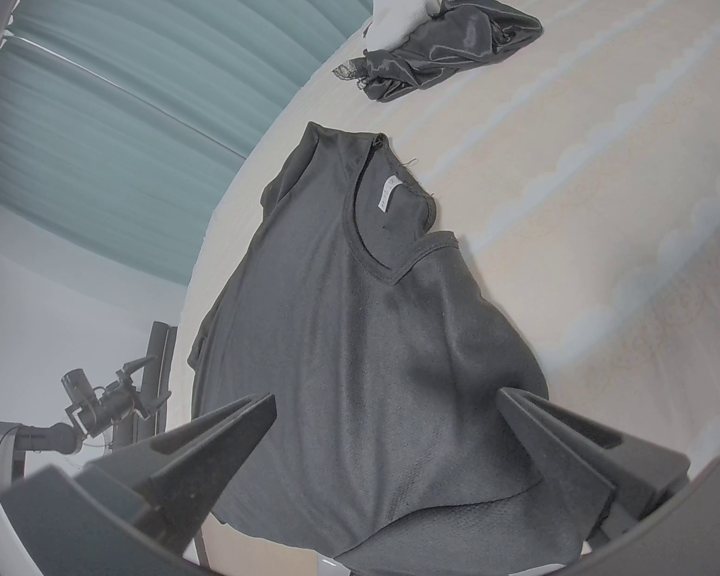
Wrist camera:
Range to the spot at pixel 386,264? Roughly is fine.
7 inches

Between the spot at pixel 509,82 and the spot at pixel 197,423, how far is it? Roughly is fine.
11 inches

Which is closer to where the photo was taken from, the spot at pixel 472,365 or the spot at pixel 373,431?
the spot at pixel 472,365

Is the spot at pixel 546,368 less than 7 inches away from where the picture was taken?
yep

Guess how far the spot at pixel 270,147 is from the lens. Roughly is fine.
29 inches

